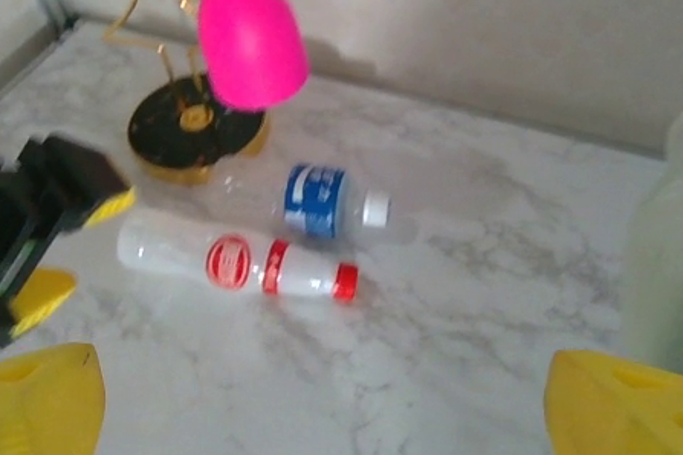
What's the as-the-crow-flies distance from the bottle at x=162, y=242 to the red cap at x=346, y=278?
15.6 centimeters
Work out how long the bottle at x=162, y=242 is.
20.3 centimeters
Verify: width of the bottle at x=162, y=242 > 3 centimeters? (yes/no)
yes
